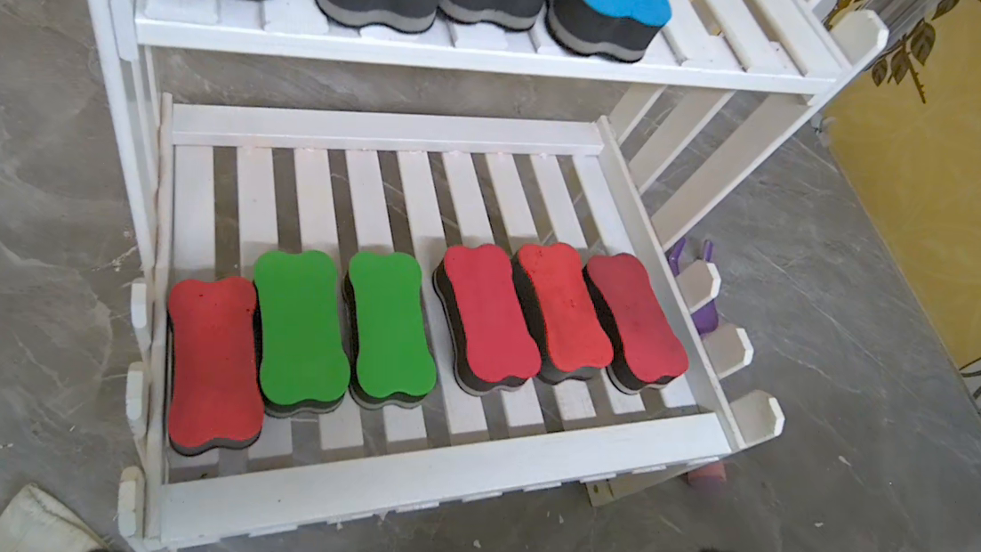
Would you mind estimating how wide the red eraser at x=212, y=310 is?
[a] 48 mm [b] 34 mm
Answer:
b
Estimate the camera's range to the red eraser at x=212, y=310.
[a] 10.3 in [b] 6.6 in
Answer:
a
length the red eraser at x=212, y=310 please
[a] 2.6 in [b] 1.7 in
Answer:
a
